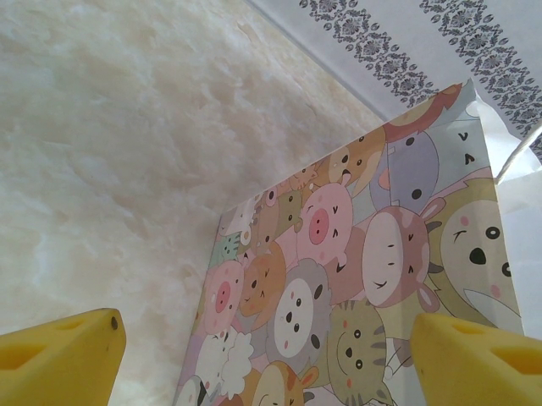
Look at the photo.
<question>What depth does the camera see the table seen at (110, 152) at? No need to be exact. Say it as you would aloud.</question>
<answer>three hundred twenty-one millimetres</answer>
<question>Find the depth of pixel (416, 120). No need to be exact. Say it as you would aloud.</question>
<answer>one hundred ninety-seven millimetres</answer>
<question>please estimate depth for the paper bag seen at (364, 254)
No need to be exact. Say it as you would aloud.</question>
<answer>one hundred eighty-nine millimetres</answer>
<question>What distance is pixel (125, 187) from the camera at? No need to be exact. Say it as you would aloud.</question>
<answer>three hundred twenty millimetres</answer>
<question>When you look at this photo, can you tell me which of the two, pixel (312, 353) or pixel (79, 144), is positioned farther away from the camera that took it?</question>
<answer>pixel (79, 144)</answer>
<question>Estimate, in the real 3D scene, the distance from the table seen at (110, 152) to pixel (101, 134). No need to be exact. Say it as you would aloud.</question>
<answer>nineteen millimetres</answer>
<question>How far into the scene is pixel (494, 381), counting from the camera? No need to be exact. Say it as you would aloud.</question>
<answer>sixty-two millimetres</answer>
<question>Could you figure out which of pixel (276, 378) and pixel (101, 134) is farther away?</question>
<answer>pixel (101, 134)</answer>
